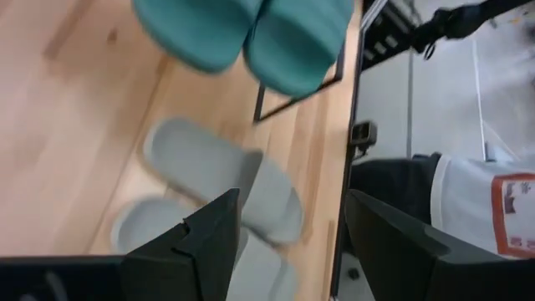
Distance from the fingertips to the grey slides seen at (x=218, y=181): 10.6 inches.
